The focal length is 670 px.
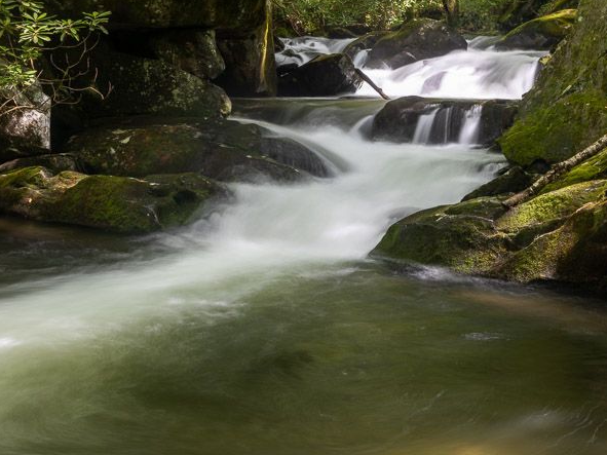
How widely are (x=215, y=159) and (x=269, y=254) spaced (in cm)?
278

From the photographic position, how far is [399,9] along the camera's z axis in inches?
960

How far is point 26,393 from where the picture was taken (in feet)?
12.8

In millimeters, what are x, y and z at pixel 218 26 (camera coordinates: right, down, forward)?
(-1496, -3532, 11719)

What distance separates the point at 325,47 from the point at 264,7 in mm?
9279

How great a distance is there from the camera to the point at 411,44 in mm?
19768

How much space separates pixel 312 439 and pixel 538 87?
681 centimetres

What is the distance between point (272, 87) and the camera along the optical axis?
50.1 feet

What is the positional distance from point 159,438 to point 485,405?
5.77ft

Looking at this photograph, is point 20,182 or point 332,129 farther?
point 332,129

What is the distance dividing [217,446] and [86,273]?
4.13 metres

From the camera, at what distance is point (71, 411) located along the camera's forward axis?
3.66 metres

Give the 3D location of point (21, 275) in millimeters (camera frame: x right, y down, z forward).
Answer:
(-2884, 493, 6770)

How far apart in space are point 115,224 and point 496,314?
16.7 feet

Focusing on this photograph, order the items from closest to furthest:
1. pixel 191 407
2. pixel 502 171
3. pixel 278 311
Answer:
pixel 191 407
pixel 278 311
pixel 502 171

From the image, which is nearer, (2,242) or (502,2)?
(2,242)

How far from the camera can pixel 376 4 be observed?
69.8ft

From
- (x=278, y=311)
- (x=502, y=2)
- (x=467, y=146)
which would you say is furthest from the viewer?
(x=502, y=2)

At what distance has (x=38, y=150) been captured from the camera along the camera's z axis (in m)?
10.0

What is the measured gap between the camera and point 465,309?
18.1 ft

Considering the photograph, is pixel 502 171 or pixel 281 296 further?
pixel 502 171

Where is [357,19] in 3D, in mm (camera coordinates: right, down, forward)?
(2120, -8141, 26291)

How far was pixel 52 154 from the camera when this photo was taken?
10183mm
